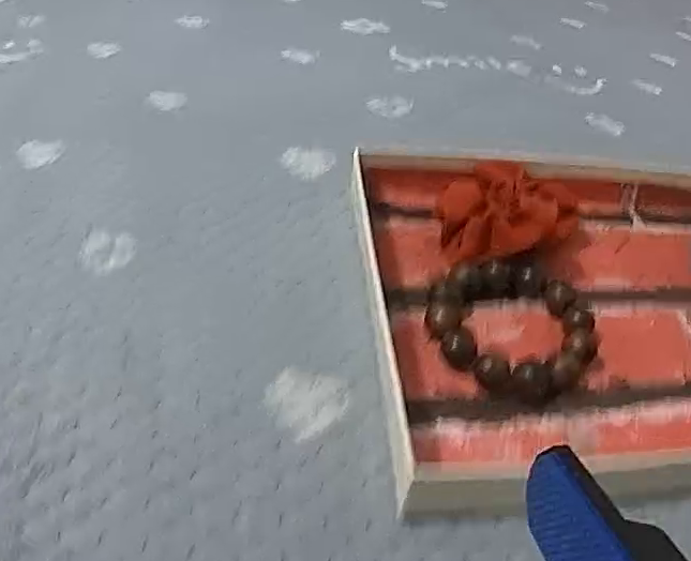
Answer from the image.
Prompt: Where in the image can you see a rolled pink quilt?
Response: No rolled pink quilt visible.

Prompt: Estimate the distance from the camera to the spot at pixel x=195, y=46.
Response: 0.640m.

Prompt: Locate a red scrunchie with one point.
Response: x=506, y=212

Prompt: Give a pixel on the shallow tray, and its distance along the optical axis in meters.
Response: x=661, y=485, 0.265m

